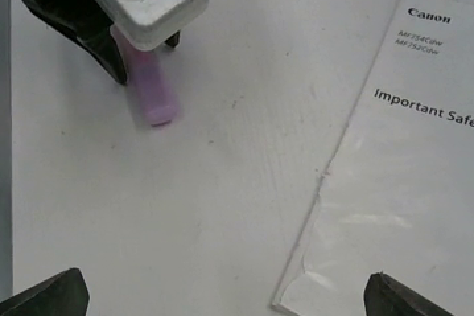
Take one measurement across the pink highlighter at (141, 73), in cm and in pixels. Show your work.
True size: about 2.4 cm
Endpoints: (129, 79), (160, 66)
Size in the image = sqrt((160 - 129)^2 + (79 - 66)^2) = 34 px
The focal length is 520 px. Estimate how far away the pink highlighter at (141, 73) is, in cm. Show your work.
Distance = focal length * true size / size in the image = 520 * 2.4 / 34 = 36.7 cm
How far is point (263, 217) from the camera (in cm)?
31.9
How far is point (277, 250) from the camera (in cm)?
31.0
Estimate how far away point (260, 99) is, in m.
0.354
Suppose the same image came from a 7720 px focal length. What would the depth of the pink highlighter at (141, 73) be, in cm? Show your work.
Distance = focal length * true size / size in the image = 7720 * 2.4 / 34 = 544.9 cm
